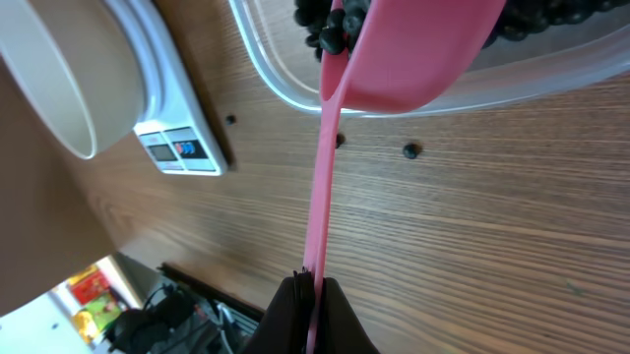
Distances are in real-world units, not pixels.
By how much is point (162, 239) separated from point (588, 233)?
67.9cm

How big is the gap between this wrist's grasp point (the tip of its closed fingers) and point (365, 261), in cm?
20.9

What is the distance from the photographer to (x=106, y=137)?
0.288 m

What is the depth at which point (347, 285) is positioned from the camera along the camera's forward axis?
0.329 m

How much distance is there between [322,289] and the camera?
0.081 metres

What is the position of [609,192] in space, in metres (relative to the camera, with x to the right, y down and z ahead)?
(0.146, 0.008, 0.155)

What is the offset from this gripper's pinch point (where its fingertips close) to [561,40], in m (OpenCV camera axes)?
(0.104, -0.091, 0.036)

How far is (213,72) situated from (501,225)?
0.872 feet

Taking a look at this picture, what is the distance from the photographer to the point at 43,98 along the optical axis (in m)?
0.345

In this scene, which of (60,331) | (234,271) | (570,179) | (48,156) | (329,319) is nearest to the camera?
(329,319)

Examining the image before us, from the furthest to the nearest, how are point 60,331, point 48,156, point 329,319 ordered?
point 60,331 > point 48,156 > point 329,319

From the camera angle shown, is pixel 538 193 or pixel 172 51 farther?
pixel 172 51

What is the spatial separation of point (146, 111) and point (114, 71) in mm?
63

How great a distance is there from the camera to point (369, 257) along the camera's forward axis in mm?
287

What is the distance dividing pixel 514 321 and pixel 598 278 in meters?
0.068

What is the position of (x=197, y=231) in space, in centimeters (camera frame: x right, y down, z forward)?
(-18.6, 9.0, 51.7)

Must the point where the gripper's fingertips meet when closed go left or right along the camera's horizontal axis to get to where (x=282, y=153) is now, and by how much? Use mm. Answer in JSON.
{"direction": "left", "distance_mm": 27}

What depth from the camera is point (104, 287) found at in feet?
7.236

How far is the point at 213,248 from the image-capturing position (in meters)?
0.510

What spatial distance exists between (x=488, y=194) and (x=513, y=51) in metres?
0.085

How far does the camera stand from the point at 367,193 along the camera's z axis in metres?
0.252

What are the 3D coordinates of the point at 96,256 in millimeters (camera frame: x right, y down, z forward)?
(-671, 249, 987)

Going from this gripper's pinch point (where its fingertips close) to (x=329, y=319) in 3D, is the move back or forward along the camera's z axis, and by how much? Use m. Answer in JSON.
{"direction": "back", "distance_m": 0.028}

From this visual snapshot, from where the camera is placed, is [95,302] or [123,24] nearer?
[123,24]

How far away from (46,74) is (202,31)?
0.202m

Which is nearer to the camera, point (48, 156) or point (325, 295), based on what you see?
point (325, 295)

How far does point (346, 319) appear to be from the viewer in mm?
66
